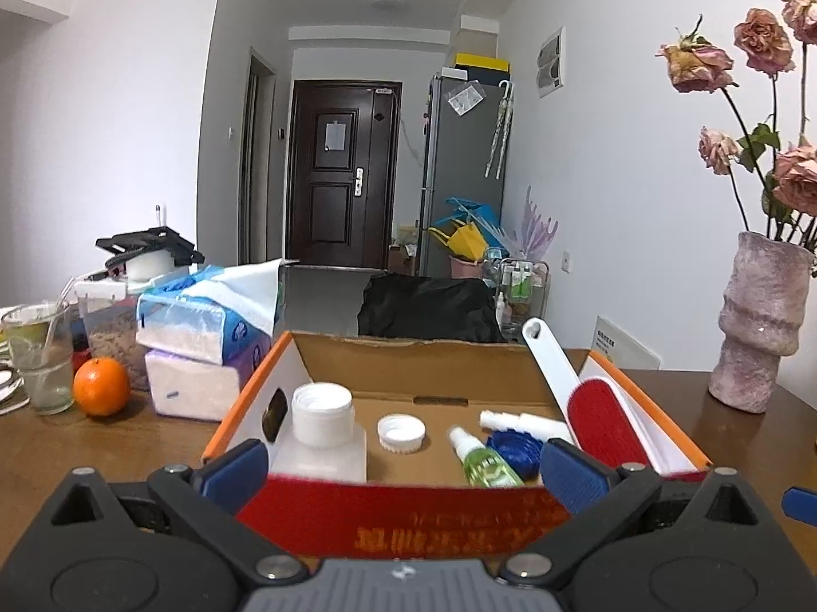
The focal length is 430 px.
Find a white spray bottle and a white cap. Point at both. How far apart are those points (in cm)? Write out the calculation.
White spray bottle: pixel (523, 421), depth ≈ 36.7 cm
White cap: pixel (401, 432), depth ≈ 35.7 cm
Difference across the image ≈ 10.8 cm
Depth difference = 36.7 - 35.7 = 1.0 cm
Total distance = √(difference across the image² + depth difference²) = √(10.8² + 1.0²) = 10.8 cm
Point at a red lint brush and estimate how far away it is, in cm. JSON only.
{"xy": [603, 420], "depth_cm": 30.8}
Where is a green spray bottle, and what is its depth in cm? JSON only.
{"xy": [485, 463], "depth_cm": 29.9}
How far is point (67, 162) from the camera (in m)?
2.048
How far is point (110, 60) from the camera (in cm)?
185.1
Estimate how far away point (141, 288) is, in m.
0.360
